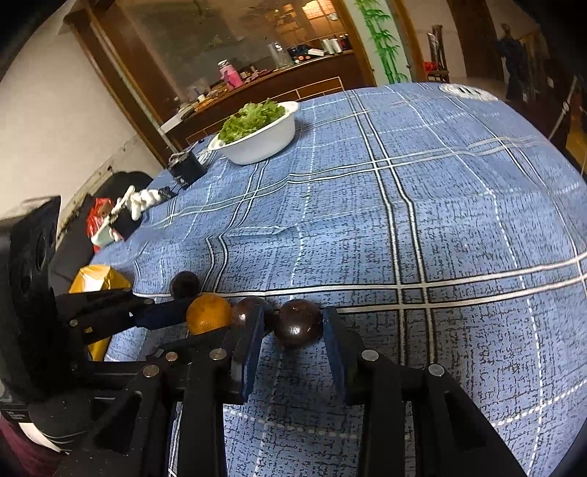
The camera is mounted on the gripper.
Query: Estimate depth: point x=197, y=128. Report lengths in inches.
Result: 42.6 in
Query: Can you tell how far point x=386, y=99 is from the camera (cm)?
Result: 28.7 cm
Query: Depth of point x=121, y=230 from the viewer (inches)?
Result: 14.1 in
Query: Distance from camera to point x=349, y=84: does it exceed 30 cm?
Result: yes
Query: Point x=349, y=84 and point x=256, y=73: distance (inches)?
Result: 20.3 in
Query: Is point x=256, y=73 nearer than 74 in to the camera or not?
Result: yes
